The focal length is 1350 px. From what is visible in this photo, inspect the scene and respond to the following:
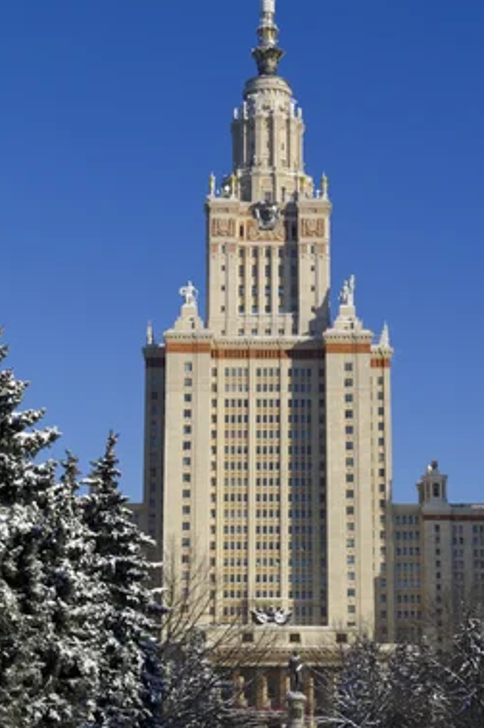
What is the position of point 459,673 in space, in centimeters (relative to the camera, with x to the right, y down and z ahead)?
(1156, 1642, 7207)

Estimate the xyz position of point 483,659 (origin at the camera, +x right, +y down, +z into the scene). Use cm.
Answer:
(1193, 1465, 6726)

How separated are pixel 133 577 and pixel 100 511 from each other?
2.32m

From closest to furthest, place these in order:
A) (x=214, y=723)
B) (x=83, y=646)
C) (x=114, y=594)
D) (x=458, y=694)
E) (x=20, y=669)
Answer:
(x=20, y=669) → (x=83, y=646) → (x=114, y=594) → (x=214, y=723) → (x=458, y=694)

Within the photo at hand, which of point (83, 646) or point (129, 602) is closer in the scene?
point (83, 646)

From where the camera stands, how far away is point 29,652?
93.3 feet

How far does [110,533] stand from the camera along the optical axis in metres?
42.4

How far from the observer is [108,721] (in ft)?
129

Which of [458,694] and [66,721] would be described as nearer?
[66,721]

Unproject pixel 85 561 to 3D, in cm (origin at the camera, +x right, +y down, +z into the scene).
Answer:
(-439, 555, 3789)

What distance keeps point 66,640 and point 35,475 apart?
4330 mm

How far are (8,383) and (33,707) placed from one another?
23.6ft

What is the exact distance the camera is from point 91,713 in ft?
118

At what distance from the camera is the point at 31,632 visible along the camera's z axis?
95.2 feet

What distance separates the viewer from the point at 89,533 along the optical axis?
3833cm

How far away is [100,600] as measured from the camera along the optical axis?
3959 centimetres

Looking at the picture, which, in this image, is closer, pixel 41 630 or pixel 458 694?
pixel 41 630

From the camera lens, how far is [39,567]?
29639 millimetres

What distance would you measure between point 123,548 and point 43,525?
12993 mm

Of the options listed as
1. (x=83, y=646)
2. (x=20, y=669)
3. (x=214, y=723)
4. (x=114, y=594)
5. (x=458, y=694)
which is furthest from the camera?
(x=458, y=694)

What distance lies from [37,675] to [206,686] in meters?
24.1

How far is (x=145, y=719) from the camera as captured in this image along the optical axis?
4408cm

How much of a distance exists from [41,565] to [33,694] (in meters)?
2.83
